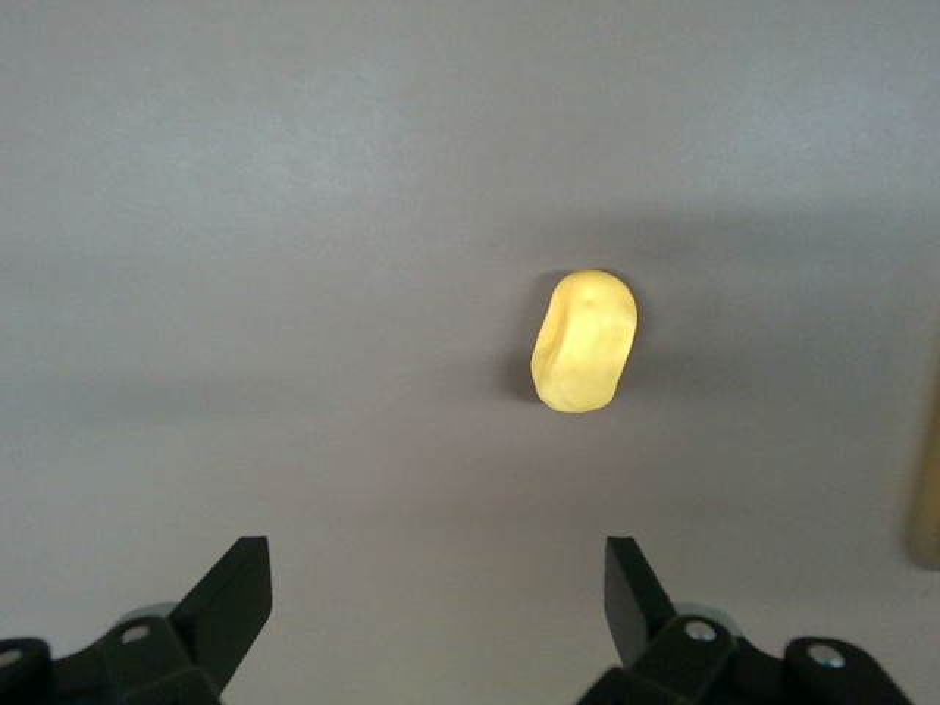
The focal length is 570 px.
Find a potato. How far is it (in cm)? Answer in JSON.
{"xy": [589, 326], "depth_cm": 32.7}
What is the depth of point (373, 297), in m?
0.38
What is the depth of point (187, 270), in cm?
38.1
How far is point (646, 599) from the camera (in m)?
0.12
